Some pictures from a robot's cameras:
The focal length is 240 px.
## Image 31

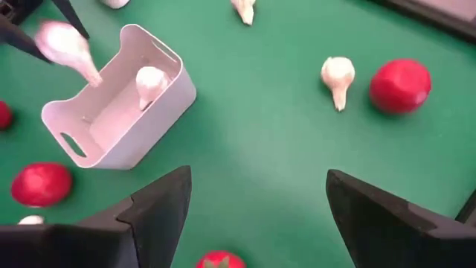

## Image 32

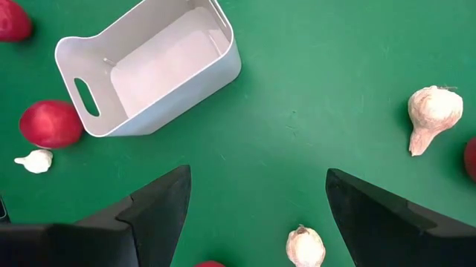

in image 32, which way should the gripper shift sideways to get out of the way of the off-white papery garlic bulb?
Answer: Right.
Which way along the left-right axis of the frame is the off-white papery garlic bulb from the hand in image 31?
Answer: Left.
